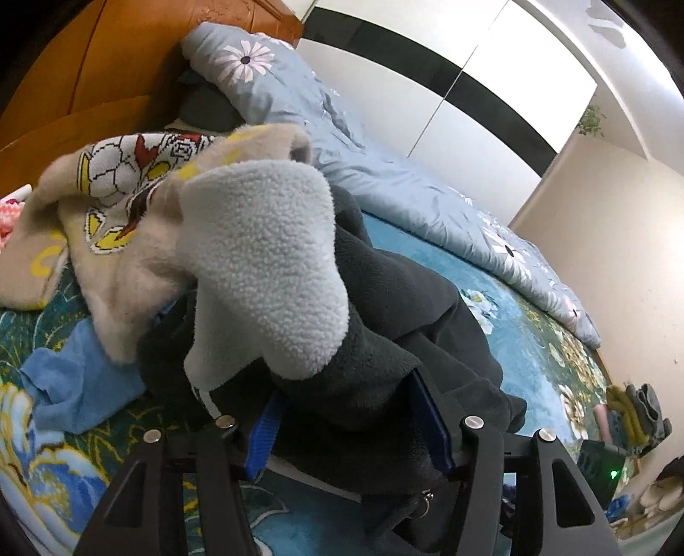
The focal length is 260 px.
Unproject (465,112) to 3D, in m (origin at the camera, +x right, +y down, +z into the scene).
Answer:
(0.815, -1.284, 1.319)

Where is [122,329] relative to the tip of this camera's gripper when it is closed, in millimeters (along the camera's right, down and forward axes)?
(-169, -13, 13)

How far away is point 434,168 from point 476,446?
6.342ft

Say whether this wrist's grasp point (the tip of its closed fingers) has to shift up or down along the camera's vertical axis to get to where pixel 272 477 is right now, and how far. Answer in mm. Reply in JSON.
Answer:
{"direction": "down", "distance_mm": 95}

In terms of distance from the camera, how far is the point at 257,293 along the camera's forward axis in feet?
0.22

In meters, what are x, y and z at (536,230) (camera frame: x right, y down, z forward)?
(2.518, -0.918, 2.713)

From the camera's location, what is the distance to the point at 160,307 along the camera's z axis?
172 millimetres

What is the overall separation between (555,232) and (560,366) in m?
2.92

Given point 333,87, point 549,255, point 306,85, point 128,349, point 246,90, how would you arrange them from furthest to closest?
point 549,255 → point 333,87 → point 306,85 → point 246,90 → point 128,349

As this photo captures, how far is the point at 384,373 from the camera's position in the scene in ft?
0.31

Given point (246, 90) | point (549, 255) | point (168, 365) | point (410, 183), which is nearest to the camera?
point (168, 365)

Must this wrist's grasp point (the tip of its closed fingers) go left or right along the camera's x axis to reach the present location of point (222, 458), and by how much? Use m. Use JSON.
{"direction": "left", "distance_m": 0.033}

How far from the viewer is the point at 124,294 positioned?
5.74 inches

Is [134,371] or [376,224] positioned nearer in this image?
[134,371]

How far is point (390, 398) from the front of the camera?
0.324 feet

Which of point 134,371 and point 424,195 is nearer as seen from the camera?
point 134,371

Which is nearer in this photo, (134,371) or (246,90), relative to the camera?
(134,371)

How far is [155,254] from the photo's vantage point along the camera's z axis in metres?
0.17

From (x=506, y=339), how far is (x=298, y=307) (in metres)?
0.54

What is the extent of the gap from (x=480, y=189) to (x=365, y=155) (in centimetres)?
143.2

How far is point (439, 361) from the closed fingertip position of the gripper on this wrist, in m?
0.06

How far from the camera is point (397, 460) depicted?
0.326 feet

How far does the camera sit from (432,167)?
5.310ft

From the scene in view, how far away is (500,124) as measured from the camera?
1322 millimetres

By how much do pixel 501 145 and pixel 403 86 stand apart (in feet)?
2.73

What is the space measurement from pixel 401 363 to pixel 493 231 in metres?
0.94

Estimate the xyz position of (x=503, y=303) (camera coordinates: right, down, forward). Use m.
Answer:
(0.408, 0.008, 0.596)
